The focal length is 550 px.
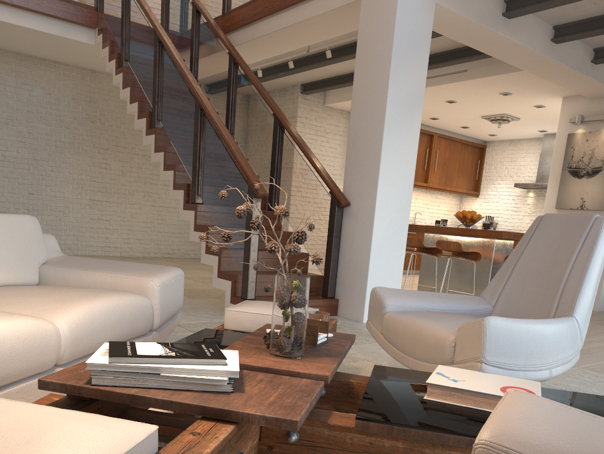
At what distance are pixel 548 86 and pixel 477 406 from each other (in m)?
6.97

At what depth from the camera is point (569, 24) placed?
19.9 ft

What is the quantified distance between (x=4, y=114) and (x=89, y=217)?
1.83 meters

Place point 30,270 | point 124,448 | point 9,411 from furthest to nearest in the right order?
point 30,270 > point 9,411 > point 124,448

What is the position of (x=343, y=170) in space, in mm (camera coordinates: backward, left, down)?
(-10284, -748, -992)

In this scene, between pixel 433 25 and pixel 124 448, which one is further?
pixel 433 25

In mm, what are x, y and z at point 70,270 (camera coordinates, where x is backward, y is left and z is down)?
(-2969, 1256, 233)

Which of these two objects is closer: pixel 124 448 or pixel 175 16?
pixel 124 448

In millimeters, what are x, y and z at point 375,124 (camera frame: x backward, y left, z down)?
(-4904, -623, -853)

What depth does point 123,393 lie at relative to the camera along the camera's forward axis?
1317 millimetres

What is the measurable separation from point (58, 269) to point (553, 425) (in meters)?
2.70

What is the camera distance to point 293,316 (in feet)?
5.84

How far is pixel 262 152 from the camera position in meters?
6.15

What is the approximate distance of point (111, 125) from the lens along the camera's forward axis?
30.4ft

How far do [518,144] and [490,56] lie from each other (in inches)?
202

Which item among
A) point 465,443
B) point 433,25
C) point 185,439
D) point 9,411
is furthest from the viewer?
point 433,25

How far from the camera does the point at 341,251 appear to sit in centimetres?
512

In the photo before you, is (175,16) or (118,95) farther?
(118,95)

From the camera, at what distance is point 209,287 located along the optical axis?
6321 mm

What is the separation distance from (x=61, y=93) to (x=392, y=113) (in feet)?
19.6

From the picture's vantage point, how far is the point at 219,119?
5141 millimetres

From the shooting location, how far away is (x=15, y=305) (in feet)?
7.23

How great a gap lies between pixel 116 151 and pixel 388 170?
231 inches
